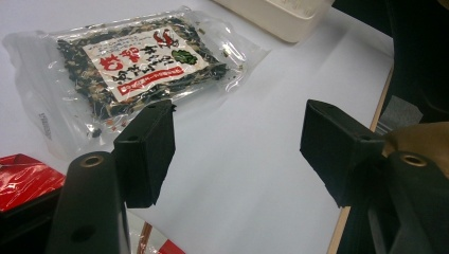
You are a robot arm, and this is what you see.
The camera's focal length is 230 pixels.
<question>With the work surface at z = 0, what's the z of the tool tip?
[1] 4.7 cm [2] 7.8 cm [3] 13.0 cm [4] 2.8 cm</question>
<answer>[3] 13.0 cm</answer>
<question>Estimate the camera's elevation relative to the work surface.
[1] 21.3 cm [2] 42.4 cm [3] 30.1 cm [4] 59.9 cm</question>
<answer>[1] 21.3 cm</answer>
